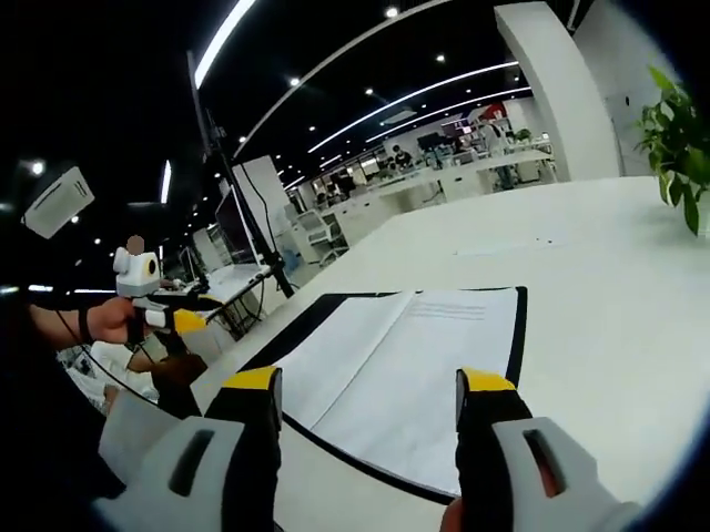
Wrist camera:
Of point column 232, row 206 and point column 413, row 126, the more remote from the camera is point column 413, row 126.
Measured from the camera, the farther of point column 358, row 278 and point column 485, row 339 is point column 358, row 278.
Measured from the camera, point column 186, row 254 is 120.6 centimeters away.
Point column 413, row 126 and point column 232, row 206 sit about 623.8 centimeters from each other.
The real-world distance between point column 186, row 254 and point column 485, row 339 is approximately 162.8 centimeters.
